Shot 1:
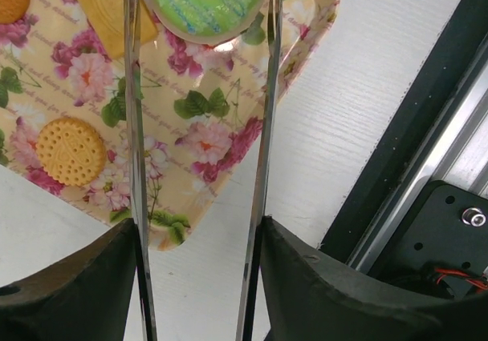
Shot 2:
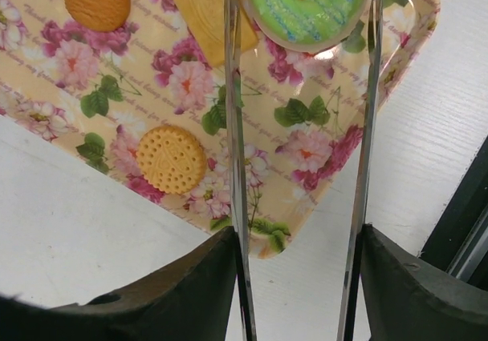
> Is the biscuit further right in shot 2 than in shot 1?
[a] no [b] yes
[b] yes
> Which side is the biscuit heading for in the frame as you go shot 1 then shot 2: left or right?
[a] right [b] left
[a] right
